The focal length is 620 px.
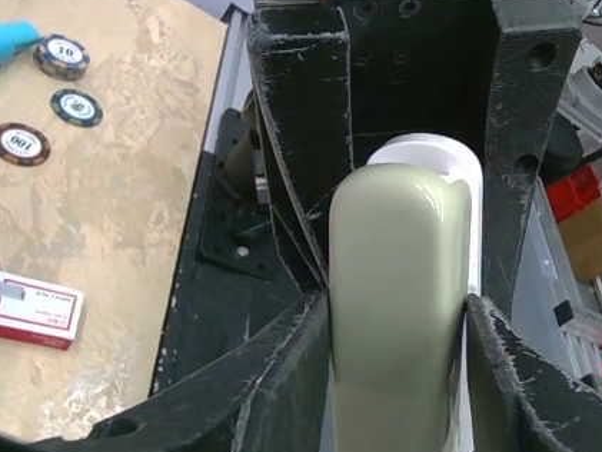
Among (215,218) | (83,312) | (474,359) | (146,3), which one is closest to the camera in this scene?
(474,359)

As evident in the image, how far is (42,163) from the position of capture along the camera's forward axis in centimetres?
51.5

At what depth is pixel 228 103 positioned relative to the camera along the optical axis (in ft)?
2.239

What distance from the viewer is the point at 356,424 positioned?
14.4cm

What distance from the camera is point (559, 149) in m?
1.810

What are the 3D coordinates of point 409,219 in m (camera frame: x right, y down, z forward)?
(0.023, -0.001, 0.126)

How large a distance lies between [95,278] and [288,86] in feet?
1.226

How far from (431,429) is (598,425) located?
75mm

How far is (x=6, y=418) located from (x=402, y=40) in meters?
0.349

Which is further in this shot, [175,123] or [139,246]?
[175,123]

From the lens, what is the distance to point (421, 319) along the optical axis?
0.429ft

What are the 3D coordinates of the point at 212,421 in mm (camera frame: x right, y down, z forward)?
(-10, 23, 78)

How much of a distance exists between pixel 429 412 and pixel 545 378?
0.055 m

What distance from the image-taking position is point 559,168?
74.26 inches

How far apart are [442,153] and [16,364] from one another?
357 mm

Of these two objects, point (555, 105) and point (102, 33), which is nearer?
point (555, 105)

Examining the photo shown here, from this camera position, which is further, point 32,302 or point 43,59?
point 43,59

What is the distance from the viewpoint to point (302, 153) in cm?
15.2

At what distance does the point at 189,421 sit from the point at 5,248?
0.421 meters

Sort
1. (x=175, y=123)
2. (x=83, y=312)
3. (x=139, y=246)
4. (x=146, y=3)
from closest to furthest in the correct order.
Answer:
1. (x=83, y=312)
2. (x=139, y=246)
3. (x=175, y=123)
4. (x=146, y=3)

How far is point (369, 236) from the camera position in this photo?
13.0 cm

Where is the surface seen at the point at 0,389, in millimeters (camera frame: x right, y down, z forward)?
(-171, 95, 405)

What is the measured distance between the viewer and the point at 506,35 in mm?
133
